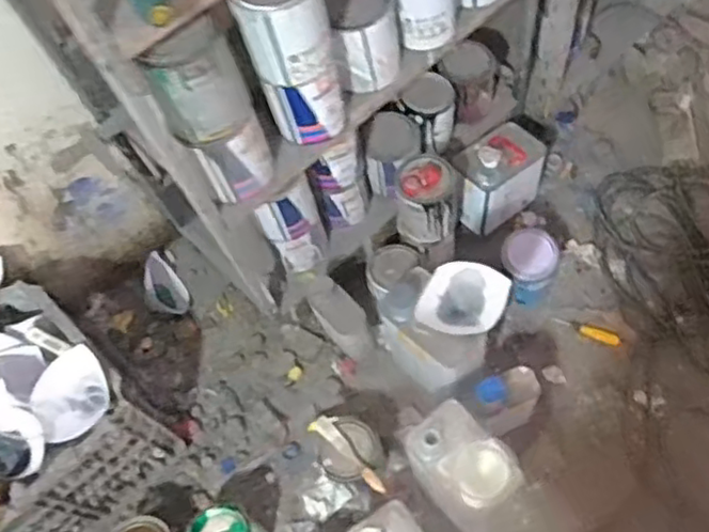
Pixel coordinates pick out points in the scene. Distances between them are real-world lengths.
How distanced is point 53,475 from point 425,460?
540mm

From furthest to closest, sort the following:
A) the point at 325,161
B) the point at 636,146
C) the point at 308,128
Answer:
the point at 636,146 → the point at 325,161 → the point at 308,128

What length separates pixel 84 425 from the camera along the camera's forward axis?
1.12m

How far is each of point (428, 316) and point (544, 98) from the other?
0.67 m

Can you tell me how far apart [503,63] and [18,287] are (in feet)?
3.32

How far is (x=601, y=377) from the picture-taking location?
128.4 cm

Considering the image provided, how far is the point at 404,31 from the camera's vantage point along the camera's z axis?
3.480 ft

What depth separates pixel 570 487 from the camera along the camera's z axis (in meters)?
1.28

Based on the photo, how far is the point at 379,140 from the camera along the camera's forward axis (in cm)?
126.9

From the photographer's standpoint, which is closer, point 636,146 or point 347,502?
point 347,502

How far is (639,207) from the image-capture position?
1437 millimetres

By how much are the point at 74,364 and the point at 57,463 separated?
0.16 m

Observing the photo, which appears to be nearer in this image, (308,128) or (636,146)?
(308,128)

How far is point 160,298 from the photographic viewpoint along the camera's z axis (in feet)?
4.70

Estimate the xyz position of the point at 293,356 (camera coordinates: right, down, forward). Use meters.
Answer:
(-0.113, 0.177, 1.386)

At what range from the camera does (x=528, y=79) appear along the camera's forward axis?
1.42 metres

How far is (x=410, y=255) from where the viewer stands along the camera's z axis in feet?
4.31

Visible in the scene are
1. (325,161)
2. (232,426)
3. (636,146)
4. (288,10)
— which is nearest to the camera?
(288,10)

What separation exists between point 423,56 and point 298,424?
0.70m

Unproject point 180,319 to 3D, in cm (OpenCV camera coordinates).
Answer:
(-34.5, 11.1, 148.1)

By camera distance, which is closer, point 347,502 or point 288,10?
point 288,10

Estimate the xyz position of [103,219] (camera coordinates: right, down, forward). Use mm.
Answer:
(-459, -85, 1378)

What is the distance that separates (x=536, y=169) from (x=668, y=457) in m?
0.62
